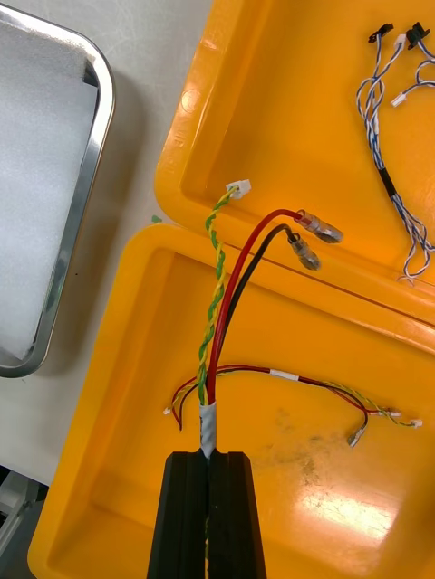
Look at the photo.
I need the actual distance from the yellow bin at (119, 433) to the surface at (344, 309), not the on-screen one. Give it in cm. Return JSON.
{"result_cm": 22.7}
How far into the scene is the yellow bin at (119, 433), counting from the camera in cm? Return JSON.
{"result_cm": 31.8}
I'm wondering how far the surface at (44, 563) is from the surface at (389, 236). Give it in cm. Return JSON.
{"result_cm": 36.2}
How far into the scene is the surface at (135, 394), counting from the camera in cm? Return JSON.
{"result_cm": 30.7}
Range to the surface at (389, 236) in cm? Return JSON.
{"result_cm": 25.4}
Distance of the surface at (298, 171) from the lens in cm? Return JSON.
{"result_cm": 25.3}
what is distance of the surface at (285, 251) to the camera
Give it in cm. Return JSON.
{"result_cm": 20.5}
